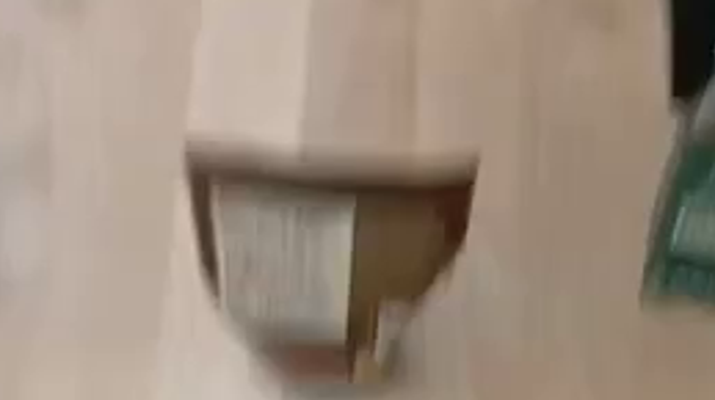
Depth to pixel (398, 368), please.
A) 14 inches
B) 6 inches
C) 1 inch
D) 3 inches

A) 14 inches

In the actual world, pixel (398, 368) is how far from pixel (340, 97)?
A) 5 inches
B) 49 inches
C) 10 inches
D) 23 inches

A) 5 inches

Where along the depth axis is pixel (340, 97), counting from the camera?
A) 4 inches
B) 16 inches
C) 8 inches

B) 16 inches

Depth reading at pixel (376, 37)?
A) 32 inches
B) 16 inches

B) 16 inches

